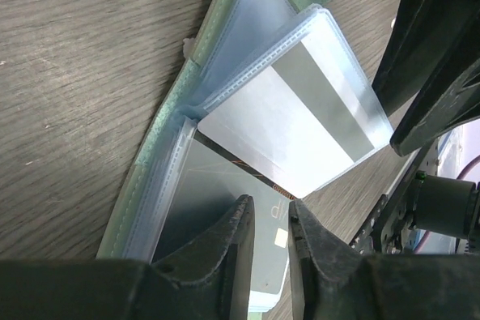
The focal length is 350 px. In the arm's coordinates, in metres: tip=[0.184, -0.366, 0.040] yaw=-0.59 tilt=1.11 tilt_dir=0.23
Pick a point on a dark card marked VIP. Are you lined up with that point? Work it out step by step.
Dark card marked VIP: pixel (199, 185)
Spot straight below the gripper: (225, 195)
Error right in the picture ≈ -0.028 m
Error up in the picture ≈ 0.011 m
Picture right, in the arm's axes = (cos(yaw), sin(yaw)) = (cos(-0.59), sin(-0.59)) = (0.831, -0.556)
Picture up, in the arm's axes = (-sin(yaw), cos(yaw)) = (0.556, 0.831)
Move = error right × picture right + error up × picture up = -0.028 × (0.831, -0.556) + 0.011 × (0.556, 0.831) = (-0.017, 0.025) m
Goal = tip + move = (0.184, -0.366) + (-0.017, 0.025) = (0.167, -0.341) m
Distance to move = √((-0.017)² + 0.025²) = 0.030 m
Lined up (within 0.02 m)? 0.030 ≥ 0.02, so no
